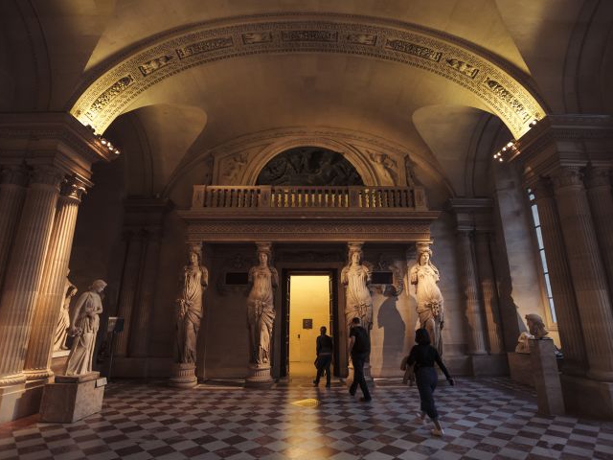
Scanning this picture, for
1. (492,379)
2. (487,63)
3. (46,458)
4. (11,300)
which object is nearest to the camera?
(46,458)

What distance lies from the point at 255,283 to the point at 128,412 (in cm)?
335

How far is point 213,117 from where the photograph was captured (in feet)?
29.1

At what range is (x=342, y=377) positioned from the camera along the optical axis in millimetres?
8390

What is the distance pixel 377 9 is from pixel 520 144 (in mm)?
3635

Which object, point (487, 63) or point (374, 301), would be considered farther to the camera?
point (374, 301)

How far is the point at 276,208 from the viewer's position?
8.15 m

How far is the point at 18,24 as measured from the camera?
5446 millimetres

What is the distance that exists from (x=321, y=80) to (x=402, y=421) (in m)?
7.29

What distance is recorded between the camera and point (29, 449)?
366 centimetres

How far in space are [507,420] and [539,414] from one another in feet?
2.06

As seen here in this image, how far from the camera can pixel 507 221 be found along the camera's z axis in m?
8.71

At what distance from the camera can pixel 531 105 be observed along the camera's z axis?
19.8ft

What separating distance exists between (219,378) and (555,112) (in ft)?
30.2

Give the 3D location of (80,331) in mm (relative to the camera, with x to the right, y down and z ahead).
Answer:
(-3393, 1525, 5049)

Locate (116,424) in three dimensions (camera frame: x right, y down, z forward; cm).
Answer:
(-259, 265, 456)

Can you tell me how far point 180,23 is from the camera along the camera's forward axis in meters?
6.27

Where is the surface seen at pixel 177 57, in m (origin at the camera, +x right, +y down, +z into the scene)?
(-2.65, -3.56, 6.87)

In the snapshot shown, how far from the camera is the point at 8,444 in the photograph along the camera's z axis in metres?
3.83

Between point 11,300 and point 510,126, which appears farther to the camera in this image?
point 510,126

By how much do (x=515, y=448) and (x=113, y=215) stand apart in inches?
400

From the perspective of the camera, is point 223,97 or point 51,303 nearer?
point 51,303

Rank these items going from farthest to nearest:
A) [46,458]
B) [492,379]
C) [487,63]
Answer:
[492,379] > [487,63] > [46,458]
